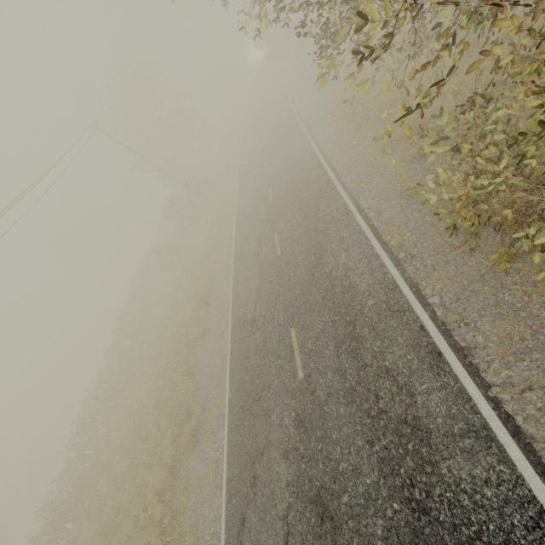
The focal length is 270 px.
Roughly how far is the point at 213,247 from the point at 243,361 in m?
12.1

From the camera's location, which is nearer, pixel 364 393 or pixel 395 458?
pixel 395 458

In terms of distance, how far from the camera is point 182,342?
52.7ft

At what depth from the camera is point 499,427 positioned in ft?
14.5

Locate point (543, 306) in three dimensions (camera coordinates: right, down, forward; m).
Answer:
(4.84, 0.62, 4.86)

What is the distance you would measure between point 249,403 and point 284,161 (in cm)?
1449

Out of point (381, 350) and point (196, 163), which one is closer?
point (381, 350)

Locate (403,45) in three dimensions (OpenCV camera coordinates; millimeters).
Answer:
(3199, -5553, 6668)

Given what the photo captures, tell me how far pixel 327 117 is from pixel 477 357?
16.1 meters

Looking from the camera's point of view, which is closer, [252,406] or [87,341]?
[252,406]

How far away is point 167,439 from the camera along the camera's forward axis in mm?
11461

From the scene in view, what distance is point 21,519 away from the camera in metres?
23.5

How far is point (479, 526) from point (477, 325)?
3.23 m

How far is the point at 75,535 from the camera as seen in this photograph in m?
13.4

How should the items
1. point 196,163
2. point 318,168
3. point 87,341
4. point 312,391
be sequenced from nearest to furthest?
point 312,391, point 318,168, point 196,163, point 87,341

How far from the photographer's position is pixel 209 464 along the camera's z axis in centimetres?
909

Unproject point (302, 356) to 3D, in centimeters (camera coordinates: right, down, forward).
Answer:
(90, 250, 812)

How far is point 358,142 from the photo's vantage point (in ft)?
40.1

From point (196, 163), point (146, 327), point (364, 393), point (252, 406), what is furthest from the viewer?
point (196, 163)
